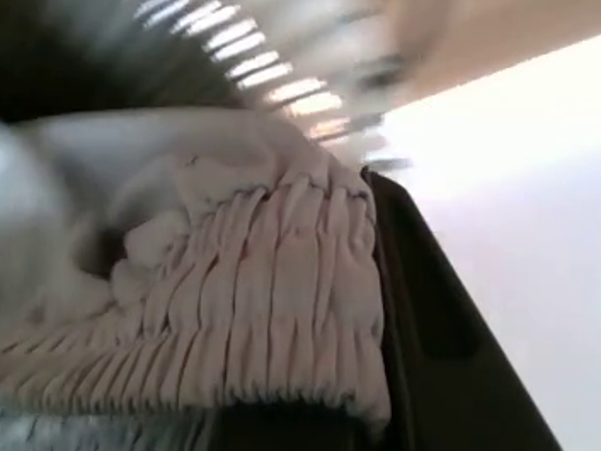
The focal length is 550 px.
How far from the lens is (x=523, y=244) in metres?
0.76

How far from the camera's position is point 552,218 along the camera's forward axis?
74.5 cm

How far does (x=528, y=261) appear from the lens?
0.75 meters

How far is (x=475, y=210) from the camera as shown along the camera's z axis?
0.83 meters

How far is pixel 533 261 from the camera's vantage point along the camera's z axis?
744mm

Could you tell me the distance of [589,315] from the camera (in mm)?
675
